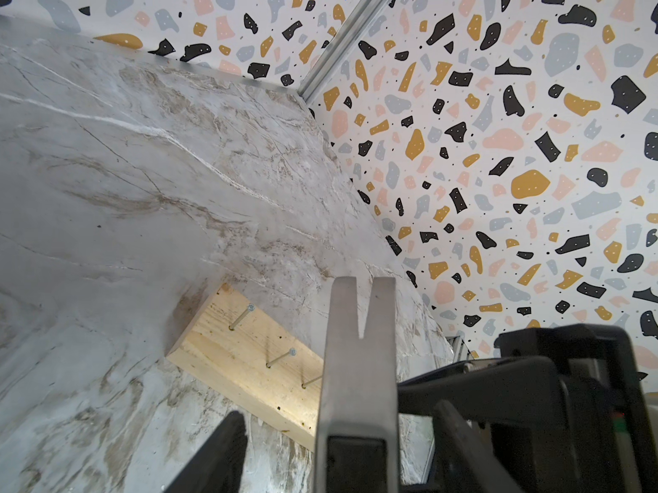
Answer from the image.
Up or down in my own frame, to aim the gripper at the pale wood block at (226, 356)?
down
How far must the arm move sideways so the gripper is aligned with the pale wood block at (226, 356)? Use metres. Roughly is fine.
left: 0.10 metres
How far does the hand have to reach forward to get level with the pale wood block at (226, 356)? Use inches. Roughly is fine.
5 inches
